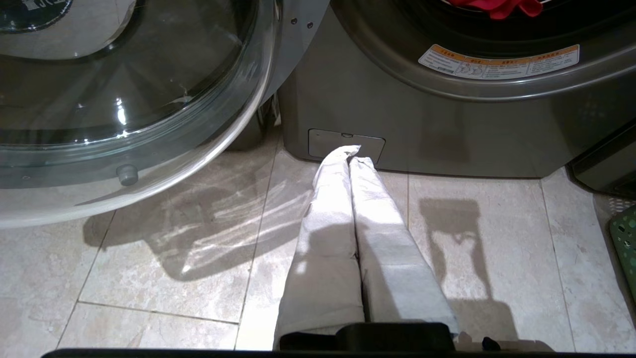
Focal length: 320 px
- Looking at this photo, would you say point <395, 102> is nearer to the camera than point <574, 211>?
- Yes.
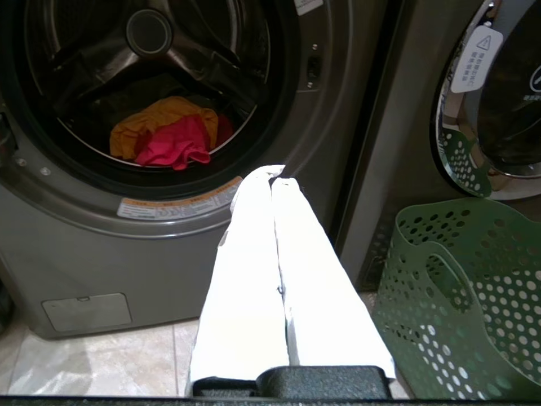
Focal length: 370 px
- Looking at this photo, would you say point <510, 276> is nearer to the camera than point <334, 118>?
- No.
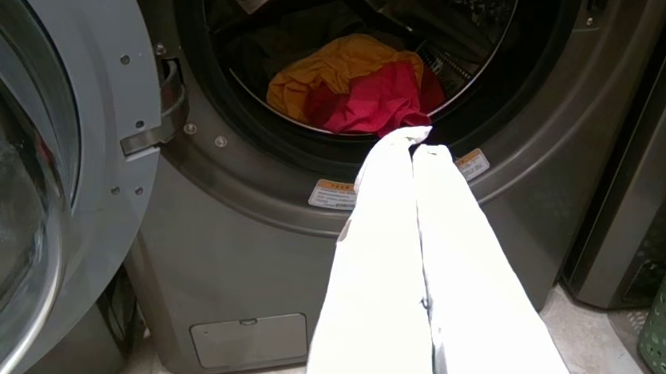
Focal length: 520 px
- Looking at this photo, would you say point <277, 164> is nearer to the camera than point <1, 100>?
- No.
